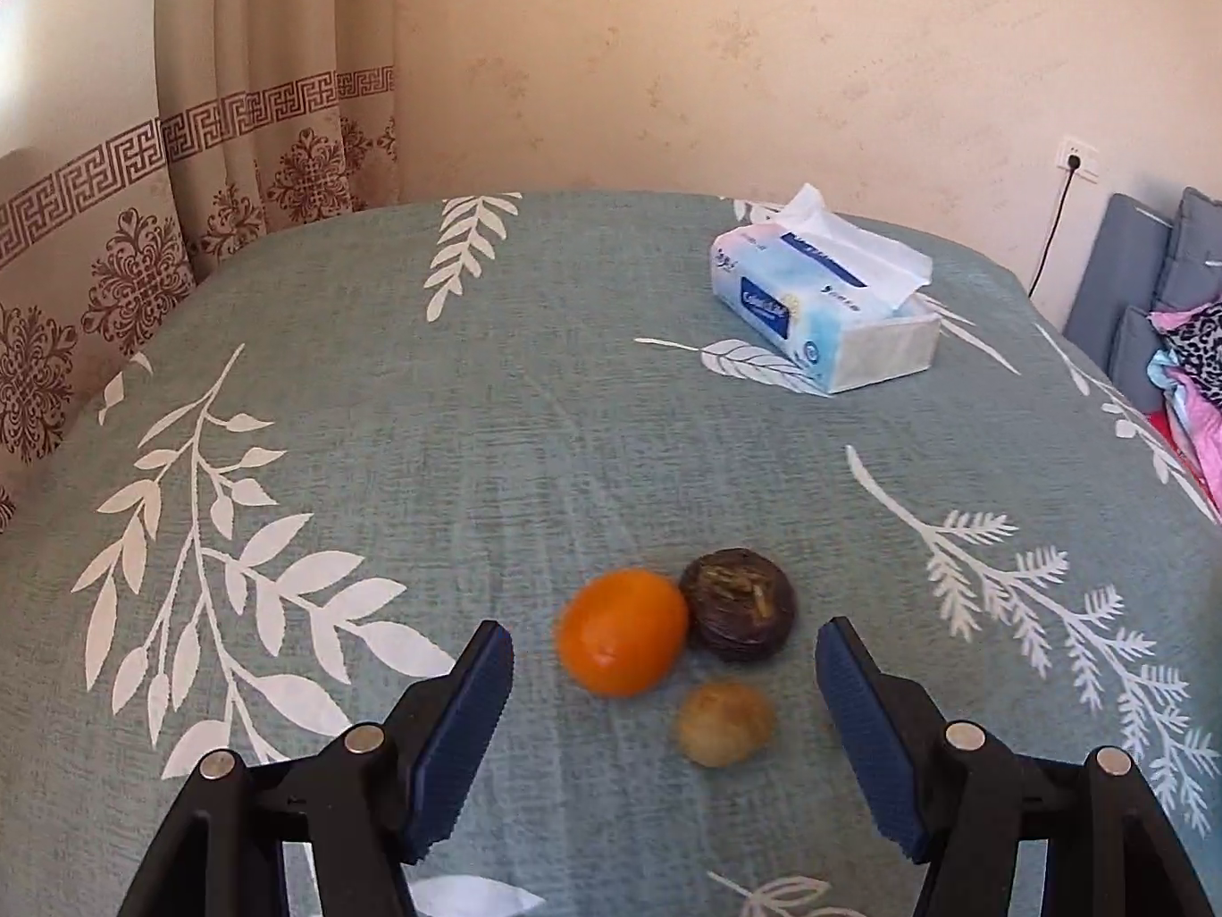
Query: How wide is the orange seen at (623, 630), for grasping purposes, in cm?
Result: 3.6 centimeters
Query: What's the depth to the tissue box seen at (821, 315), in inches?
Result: 10.5 inches
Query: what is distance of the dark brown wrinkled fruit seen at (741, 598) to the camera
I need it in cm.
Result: 17.1 centimeters
